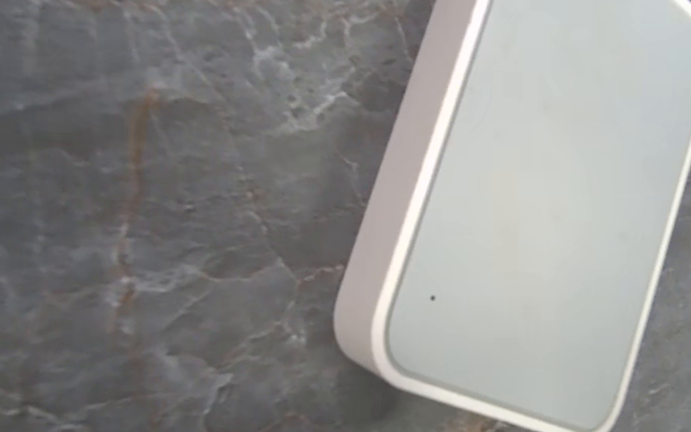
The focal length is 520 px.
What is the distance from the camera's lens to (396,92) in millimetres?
122

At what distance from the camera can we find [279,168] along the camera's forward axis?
11.2 cm

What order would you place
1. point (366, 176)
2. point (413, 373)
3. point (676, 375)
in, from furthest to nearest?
point (676, 375), point (366, 176), point (413, 373)

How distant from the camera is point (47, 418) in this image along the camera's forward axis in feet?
0.317

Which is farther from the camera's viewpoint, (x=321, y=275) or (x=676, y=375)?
(x=676, y=375)

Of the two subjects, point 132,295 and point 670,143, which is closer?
point 132,295

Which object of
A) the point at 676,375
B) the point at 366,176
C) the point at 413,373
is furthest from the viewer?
the point at 676,375

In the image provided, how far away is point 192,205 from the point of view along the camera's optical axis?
0.106 meters

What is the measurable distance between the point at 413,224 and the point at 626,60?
65 mm

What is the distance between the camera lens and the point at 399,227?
0.098 m

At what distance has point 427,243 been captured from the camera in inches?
3.88

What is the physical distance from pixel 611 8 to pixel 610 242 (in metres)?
0.049

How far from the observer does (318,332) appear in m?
0.113

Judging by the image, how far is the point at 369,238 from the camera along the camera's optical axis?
11.0cm

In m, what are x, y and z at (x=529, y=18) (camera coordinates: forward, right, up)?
(0.109, 0.038, 0.037)

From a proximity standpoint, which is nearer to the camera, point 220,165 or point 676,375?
point 220,165

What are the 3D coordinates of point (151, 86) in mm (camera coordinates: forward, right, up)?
(105, -35, 22)

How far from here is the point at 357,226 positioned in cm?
11.8

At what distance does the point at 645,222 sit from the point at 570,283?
0.027 meters

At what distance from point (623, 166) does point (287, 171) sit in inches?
2.99

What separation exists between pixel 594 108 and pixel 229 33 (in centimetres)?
7.9

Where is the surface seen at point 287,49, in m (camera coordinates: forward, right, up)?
(0.114, -0.011, 0.031)
